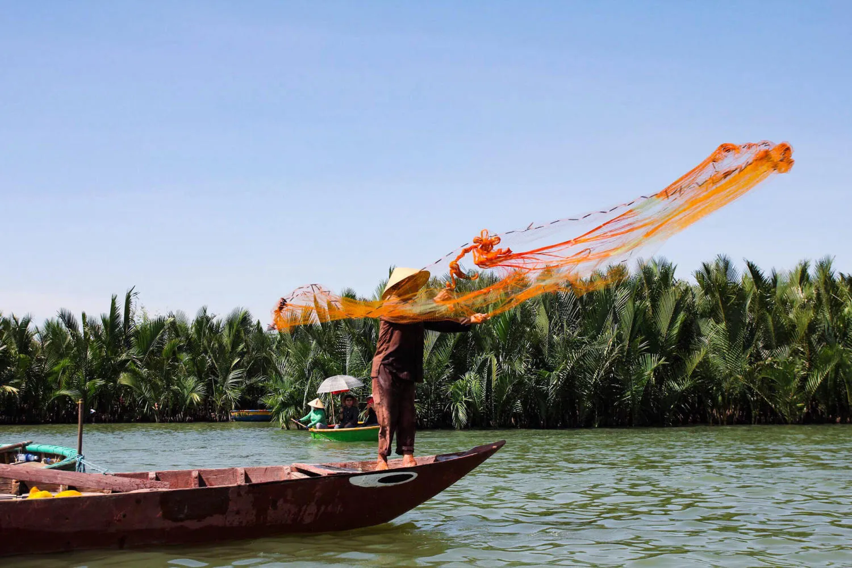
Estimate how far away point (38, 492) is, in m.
7.727
